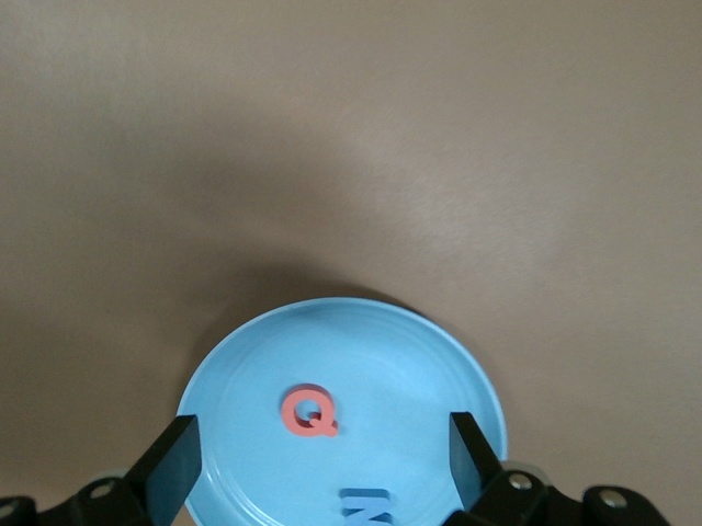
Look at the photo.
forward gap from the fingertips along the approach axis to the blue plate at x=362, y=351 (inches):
3.7
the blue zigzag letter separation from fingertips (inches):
5.8
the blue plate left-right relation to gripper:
right
